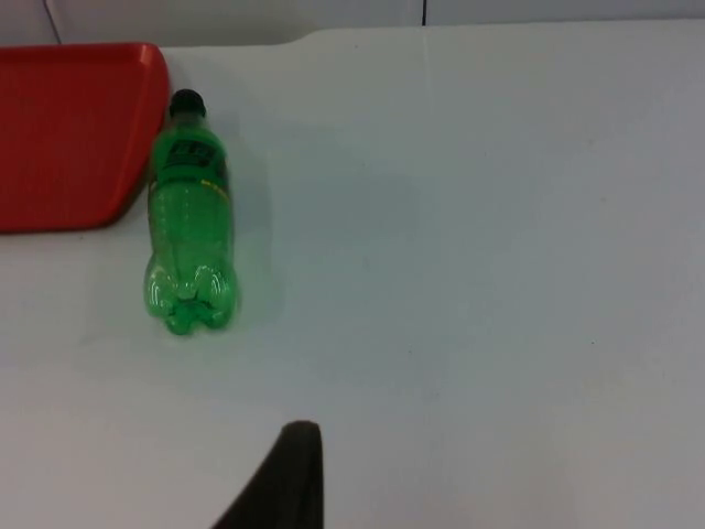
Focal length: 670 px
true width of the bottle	6 cm.
